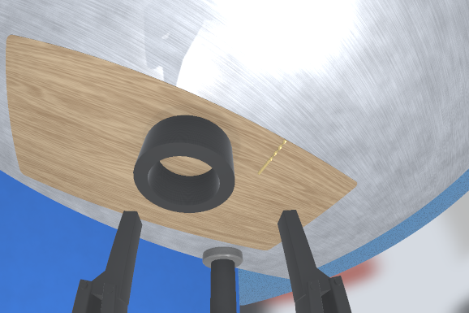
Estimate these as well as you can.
Along where the gripper points, the separation between its tips and the roll of tape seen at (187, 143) is 0.079m.
Measured along the approach axis, the fingertips are short of the drill bit by 0.123m.
The lateral shift required before the jaws line up with the drill bit is 0.077m right.
Along where the gripper points, the separation between its tips and point (304, 30) is 0.120m.
Of point (158, 139) and point (150, 180), the one closer to the gripper's fingertips is point (158, 139).
